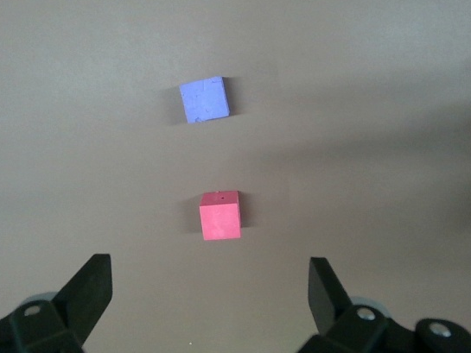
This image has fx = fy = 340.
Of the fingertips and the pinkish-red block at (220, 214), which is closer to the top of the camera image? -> the pinkish-red block at (220, 214)
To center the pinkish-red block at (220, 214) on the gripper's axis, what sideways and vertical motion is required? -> left: 0.8cm, then down: 7.2cm
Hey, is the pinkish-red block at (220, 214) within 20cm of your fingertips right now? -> no
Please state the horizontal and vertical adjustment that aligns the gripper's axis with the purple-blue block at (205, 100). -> left: 2.9cm, then up: 10.5cm
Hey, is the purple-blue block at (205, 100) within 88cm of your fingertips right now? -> yes
